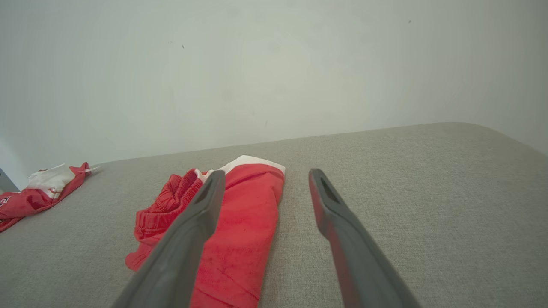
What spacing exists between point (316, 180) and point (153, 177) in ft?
1.306

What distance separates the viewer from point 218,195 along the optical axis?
0.097m

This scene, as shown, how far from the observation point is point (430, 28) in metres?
0.478

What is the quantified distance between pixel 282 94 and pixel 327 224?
55.9 centimetres

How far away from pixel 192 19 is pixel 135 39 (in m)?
0.183

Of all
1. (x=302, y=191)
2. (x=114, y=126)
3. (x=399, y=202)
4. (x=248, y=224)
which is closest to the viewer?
(x=248, y=224)

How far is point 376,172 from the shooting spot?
30.1 centimetres

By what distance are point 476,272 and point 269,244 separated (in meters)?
0.179

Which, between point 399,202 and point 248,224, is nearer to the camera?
point 248,224

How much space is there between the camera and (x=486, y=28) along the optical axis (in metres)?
0.459

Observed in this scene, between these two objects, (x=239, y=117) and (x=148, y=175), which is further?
(x=239, y=117)

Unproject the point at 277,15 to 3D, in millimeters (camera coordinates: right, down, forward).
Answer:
(8, -377, 507)

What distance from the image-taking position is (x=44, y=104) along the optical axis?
70.9cm

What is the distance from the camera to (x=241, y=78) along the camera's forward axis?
585 millimetres

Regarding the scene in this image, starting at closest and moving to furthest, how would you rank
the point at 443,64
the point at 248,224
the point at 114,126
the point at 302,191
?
1. the point at 248,224
2. the point at 302,191
3. the point at 443,64
4. the point at 114,126

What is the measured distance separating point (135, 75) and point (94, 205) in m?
0.451

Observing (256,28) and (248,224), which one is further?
(256,28)

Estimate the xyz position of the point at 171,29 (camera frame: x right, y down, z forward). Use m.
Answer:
(-0.274, -0.373, 0.549)

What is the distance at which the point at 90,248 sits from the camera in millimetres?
267

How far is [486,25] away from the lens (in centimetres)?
45.7

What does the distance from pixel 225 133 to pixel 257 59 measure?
23.9 cm

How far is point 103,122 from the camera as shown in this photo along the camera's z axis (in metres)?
0.707

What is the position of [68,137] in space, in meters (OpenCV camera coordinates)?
(-0.775, -0.114, 0.758)
